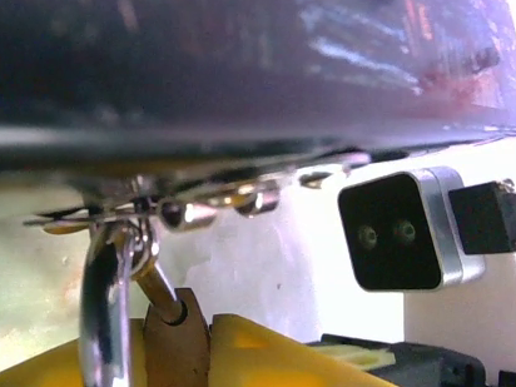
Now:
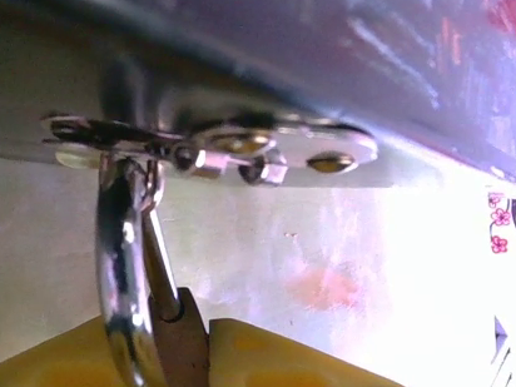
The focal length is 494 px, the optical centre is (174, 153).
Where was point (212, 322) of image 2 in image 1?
on the gripper
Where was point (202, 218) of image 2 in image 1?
hidden
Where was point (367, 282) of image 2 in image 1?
hidden
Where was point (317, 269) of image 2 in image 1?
hidden
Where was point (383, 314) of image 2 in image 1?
out of view
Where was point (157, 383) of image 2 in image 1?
on the gripper
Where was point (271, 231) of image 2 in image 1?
hidden
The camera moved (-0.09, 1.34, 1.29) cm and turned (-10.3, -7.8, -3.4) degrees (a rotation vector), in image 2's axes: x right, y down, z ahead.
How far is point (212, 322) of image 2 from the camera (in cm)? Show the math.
In image 1: it moves with the camera, so can't triangulate
Estimated depth ~ 8.4 cm
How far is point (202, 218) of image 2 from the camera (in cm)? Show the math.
In image 1: hidden, so can't triangulate
Estimated depth ~ 15.8 cm
